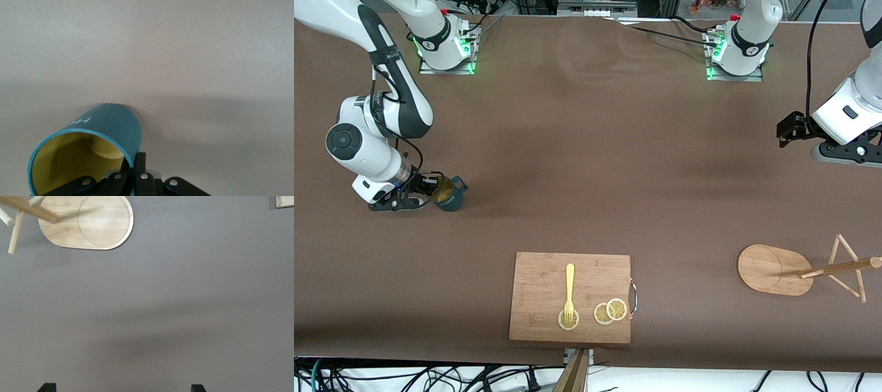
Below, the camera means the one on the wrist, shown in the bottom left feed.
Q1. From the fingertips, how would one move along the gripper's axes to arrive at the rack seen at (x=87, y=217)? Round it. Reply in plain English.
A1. 11 cm left, 22 cm up and 37 cm forward to reach the rack seen at (x=87, y=217).

